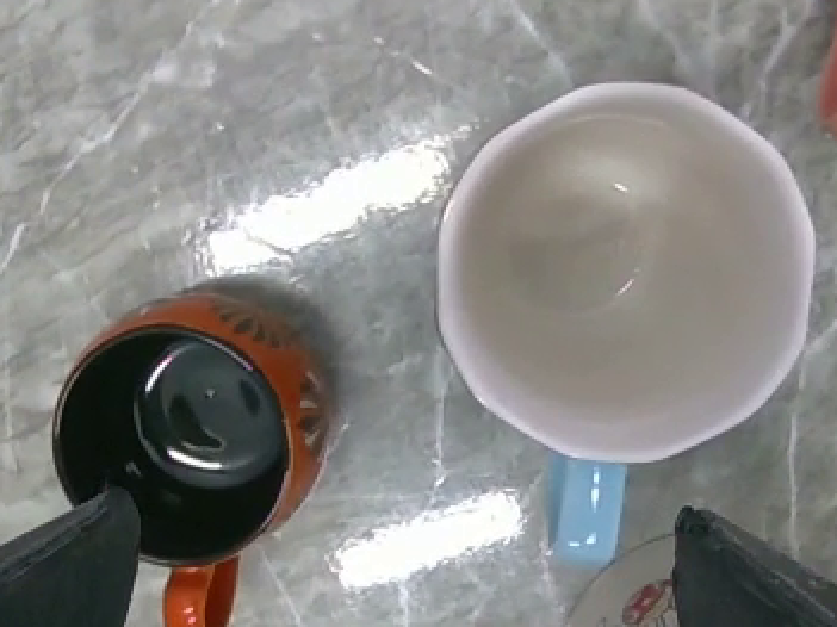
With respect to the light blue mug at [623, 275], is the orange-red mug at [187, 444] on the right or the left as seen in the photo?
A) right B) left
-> B
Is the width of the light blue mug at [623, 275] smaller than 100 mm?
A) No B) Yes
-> B
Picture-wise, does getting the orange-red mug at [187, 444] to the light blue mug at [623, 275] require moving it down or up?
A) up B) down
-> A
